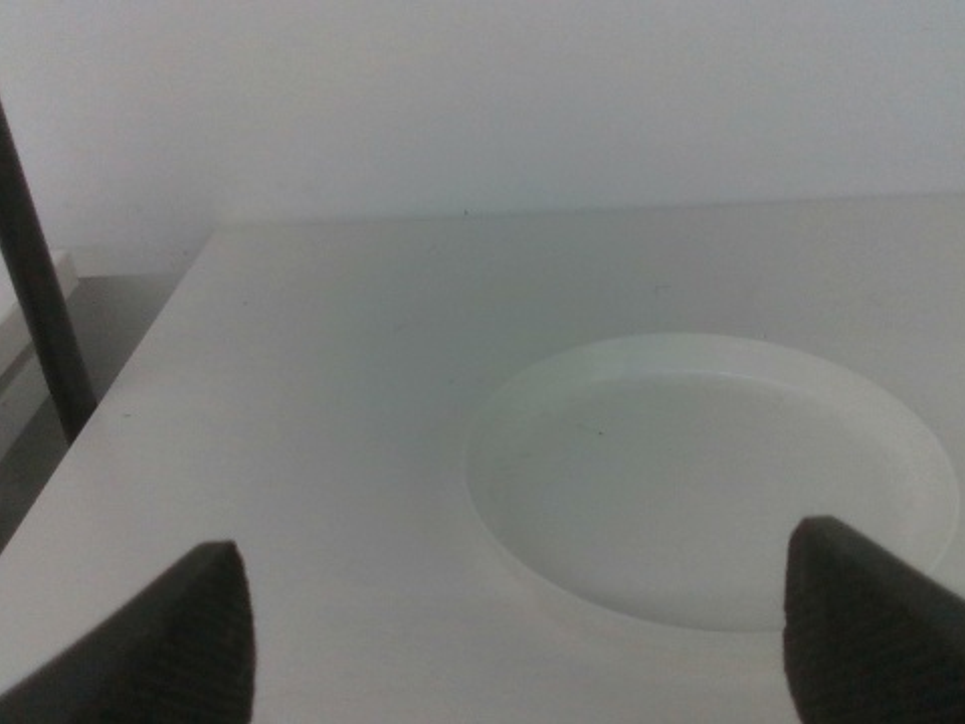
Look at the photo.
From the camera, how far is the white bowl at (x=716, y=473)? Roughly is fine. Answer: 381 mm.
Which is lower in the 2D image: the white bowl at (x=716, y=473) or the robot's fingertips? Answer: The robot's fingertips.
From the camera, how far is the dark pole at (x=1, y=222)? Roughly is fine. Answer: 390 mm.
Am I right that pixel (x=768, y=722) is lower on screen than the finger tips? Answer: Yes.
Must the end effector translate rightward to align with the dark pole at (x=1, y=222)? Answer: No.
